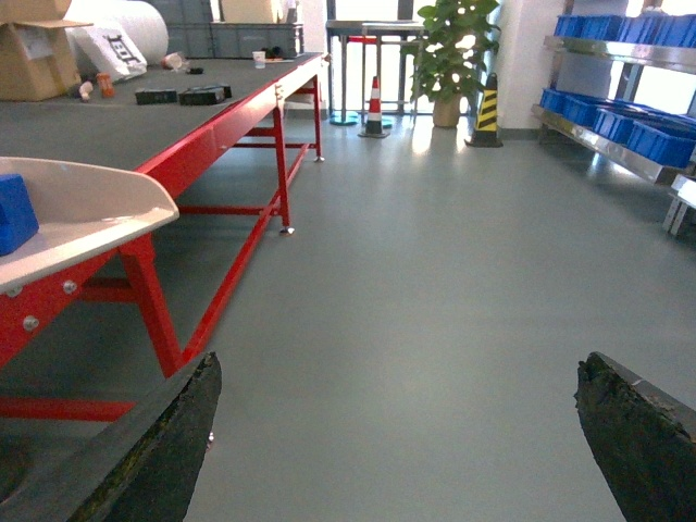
(1) is the camera less than 3 centimeters away from the spot at (111, 430)
Write 1 for yes and 0 for no.
Solution: 0
(2) Quick one: depth of the tray located at (98, 202)? If it isn't there, say NOT_FOUND.
Solution: Approximately 32.4 centimeters.
